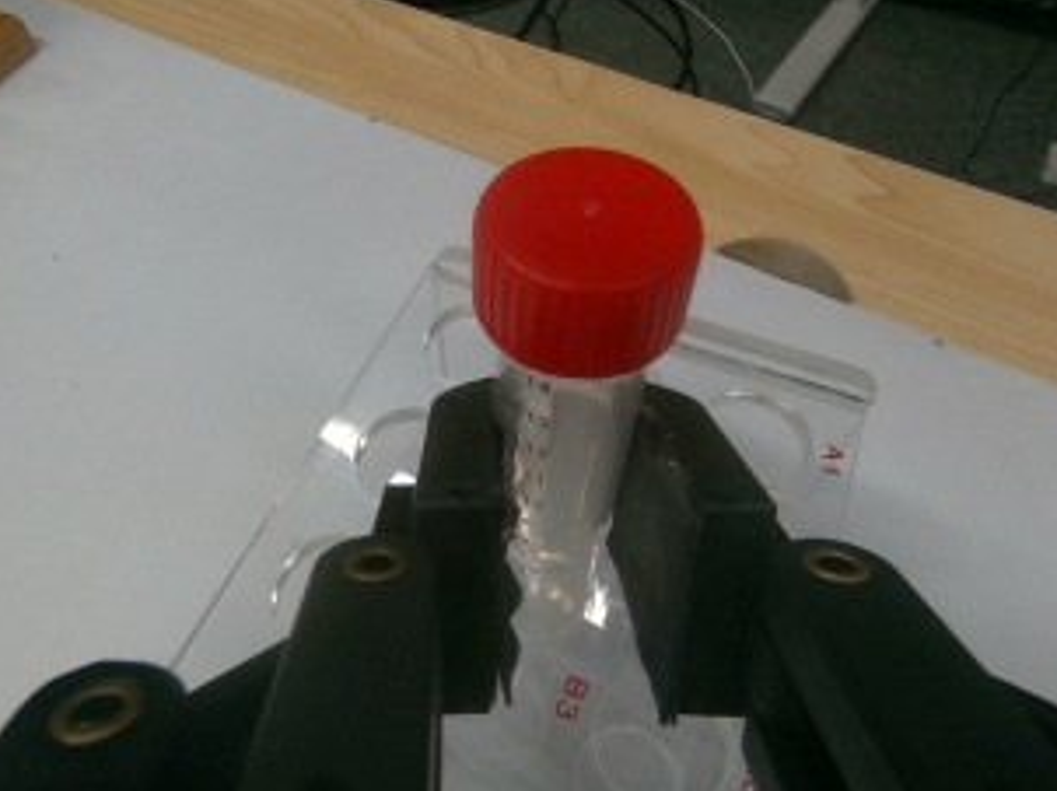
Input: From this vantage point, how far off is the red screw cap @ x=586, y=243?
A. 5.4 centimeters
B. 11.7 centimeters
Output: A.
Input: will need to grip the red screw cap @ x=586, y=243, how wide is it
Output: 1.6 centimeters.
